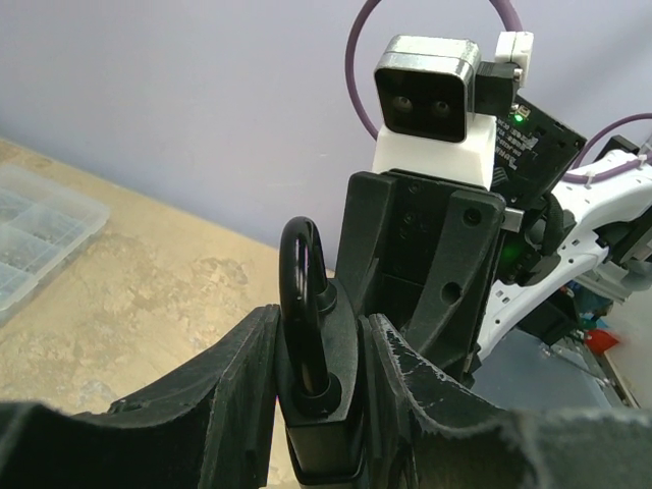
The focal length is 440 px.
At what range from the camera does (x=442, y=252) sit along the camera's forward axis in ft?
0.62

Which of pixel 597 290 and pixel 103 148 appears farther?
pixel 597 290

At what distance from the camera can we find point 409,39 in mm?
198

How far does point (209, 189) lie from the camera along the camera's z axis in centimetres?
75.5

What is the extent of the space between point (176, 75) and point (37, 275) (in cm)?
35.1

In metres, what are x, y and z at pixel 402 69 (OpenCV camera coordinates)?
(0.033, -0.074, 0.186)

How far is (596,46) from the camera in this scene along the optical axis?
602 mm

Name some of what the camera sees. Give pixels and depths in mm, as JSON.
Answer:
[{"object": "small black padlock", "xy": [312, 307], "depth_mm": 115}]

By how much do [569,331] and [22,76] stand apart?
3.489 feet

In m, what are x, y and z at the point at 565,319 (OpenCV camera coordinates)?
(0.486, 0.152, 0.865)

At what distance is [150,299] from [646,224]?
0.58m

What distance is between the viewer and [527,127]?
0.797 feet

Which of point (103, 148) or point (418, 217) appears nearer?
point (418, 217)

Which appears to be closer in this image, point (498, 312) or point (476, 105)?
point (476, 105)

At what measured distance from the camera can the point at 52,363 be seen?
0.44 metres

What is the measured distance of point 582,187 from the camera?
38.4 centimetres

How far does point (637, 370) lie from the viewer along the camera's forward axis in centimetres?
248.5

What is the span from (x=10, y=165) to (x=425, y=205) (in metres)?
0.57
